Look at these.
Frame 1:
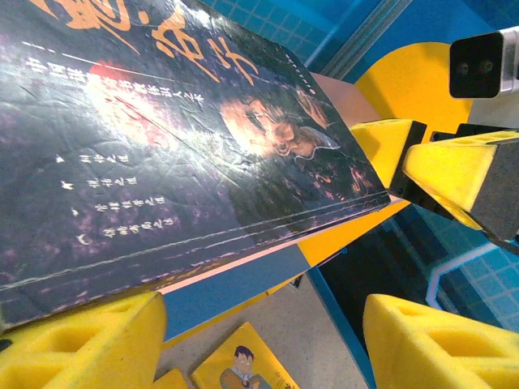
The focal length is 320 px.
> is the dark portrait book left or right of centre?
Left
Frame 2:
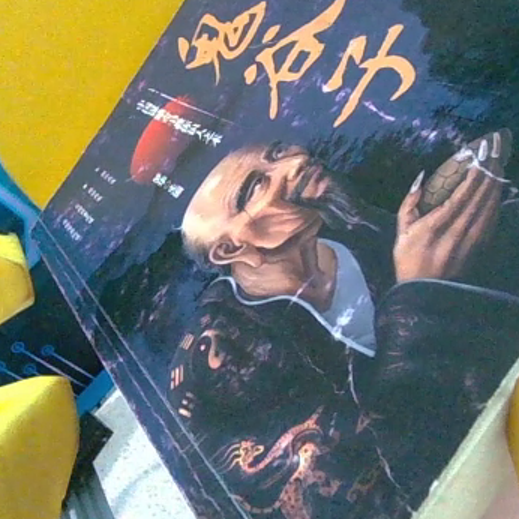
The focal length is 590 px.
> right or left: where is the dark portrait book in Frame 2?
Right
